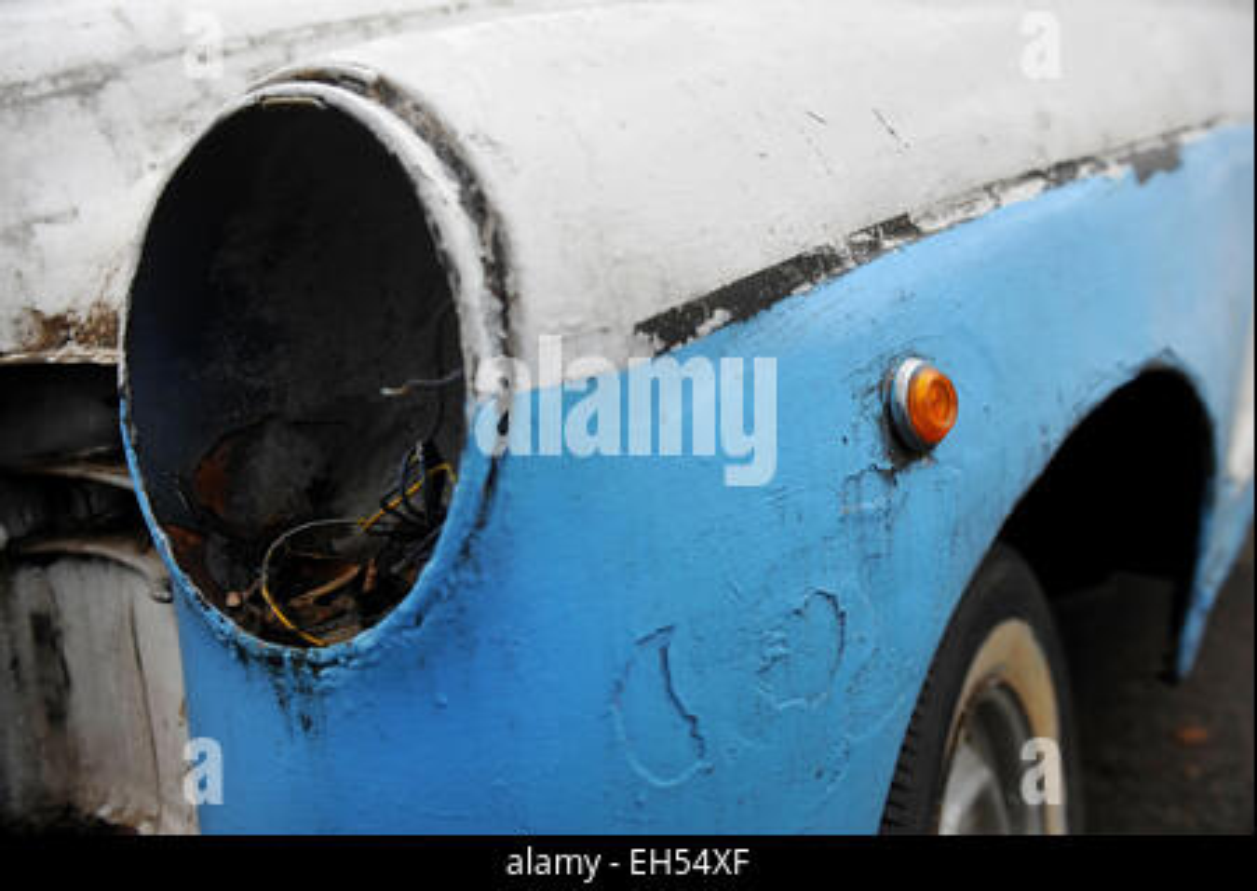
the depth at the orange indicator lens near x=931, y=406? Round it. 100 centimetres
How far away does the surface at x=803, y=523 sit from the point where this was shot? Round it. 94 centimetres
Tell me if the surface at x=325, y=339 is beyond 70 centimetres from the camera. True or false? true
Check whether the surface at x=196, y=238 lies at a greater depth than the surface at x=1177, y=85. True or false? false
